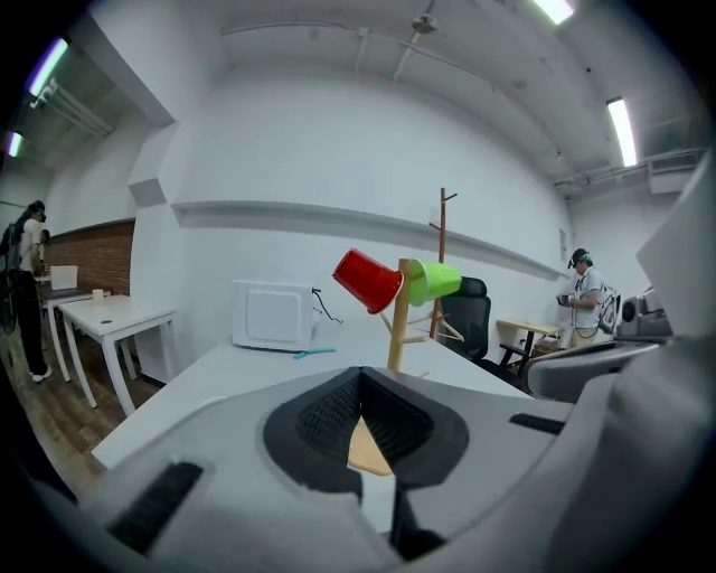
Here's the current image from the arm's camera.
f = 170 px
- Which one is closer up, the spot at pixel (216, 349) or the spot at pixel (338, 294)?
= spot at pixel (216, 349)
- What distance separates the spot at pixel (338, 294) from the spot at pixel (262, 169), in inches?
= 39.7
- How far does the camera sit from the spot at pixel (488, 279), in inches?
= 57.1
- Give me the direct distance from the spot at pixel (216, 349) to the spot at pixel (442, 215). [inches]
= 55.1
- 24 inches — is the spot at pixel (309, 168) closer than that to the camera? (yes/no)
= No
